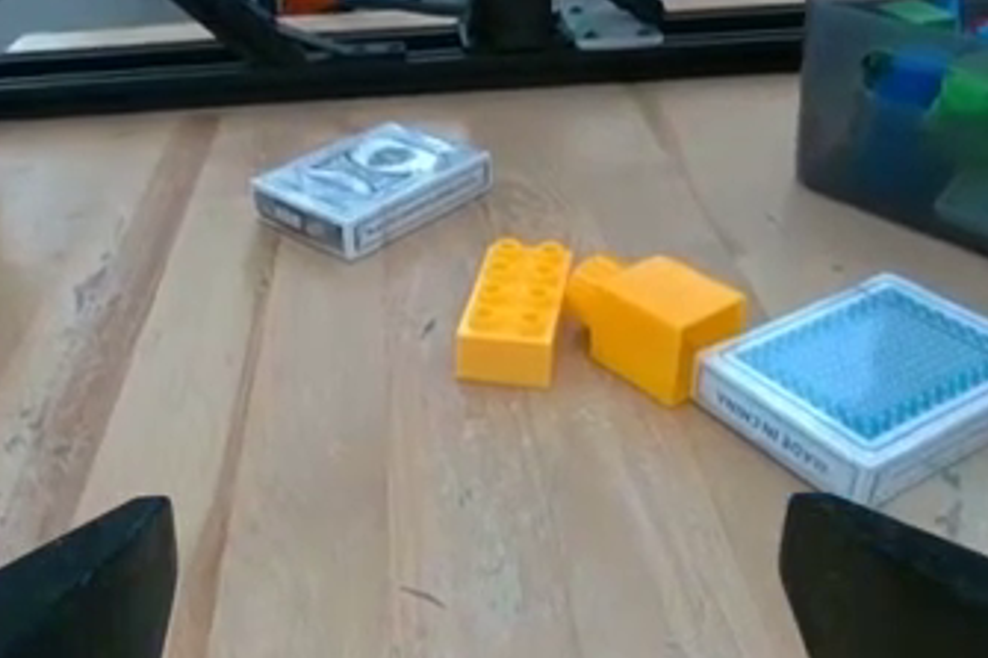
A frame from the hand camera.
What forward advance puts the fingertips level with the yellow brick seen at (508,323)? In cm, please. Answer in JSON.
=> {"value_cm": 21.1}
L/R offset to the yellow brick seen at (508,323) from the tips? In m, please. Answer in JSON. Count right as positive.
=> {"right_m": 0.030}
